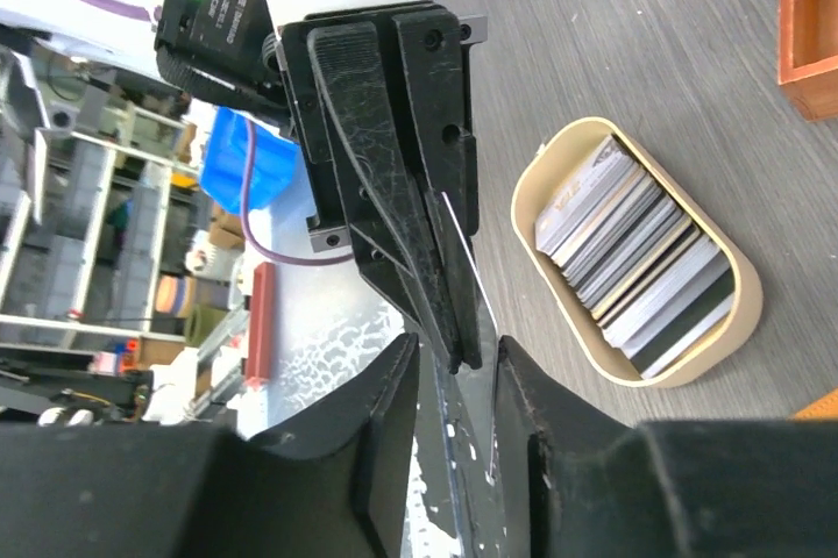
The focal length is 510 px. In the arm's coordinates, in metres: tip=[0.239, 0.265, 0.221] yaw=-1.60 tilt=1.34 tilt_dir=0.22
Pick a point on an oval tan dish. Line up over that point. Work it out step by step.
Oval tan dish: pixel (560, 157)
Where the gripper would land: (718, 405)
Error right in the picture ≈ -0.068 m
Error up in the picture ≈ 0.184 m
Picture right, in the arm's axes = (cos(yaw), sin(yaw)) = (cos(-1.60), sin(-1.60)) = (-0.029, -1.000)
Picture up, in the arm's axes = (-sin(yaw), cos(yaw)) = (1.000, -0.029)
Move = error right * picture right + error up * picture up = -0.068 * (-0.029, -1.000) + 0.184 * (1.000, -0.029) = (0.186, 0.063) m
New position = tip + move = (0.239, 0.265) + (0.186, 0.063) = (0.425, 0.328) m
Length of the move = sqrt(0.186^2 + 0.063^2) = 0.196 m
Already lined up (within 0.02 m)? 0.196 >= 0.02, so no
